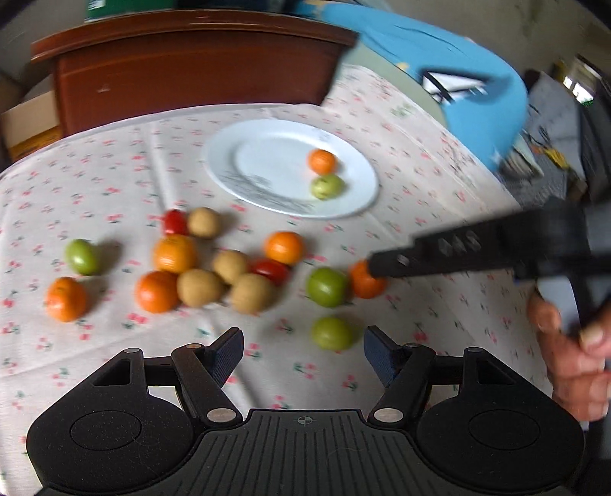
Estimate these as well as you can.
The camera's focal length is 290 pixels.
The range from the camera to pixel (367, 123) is 16.8 inches.
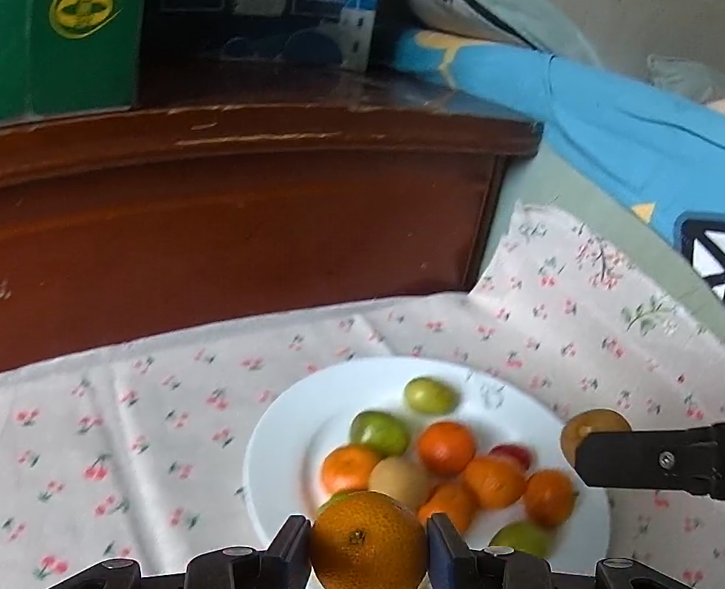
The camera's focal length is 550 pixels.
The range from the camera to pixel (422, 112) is 14.2 inches.
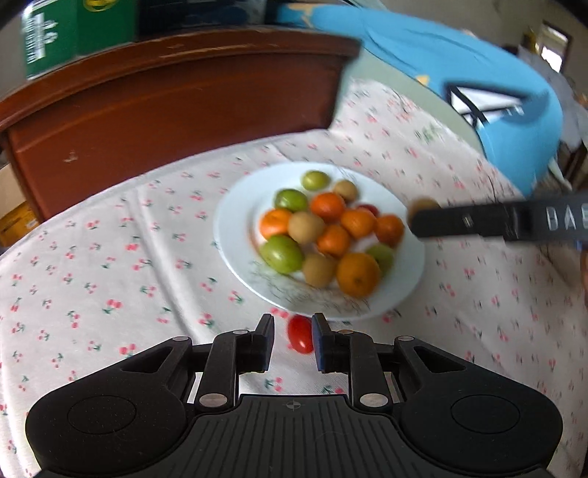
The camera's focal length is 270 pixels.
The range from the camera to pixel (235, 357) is 3.3 inches.
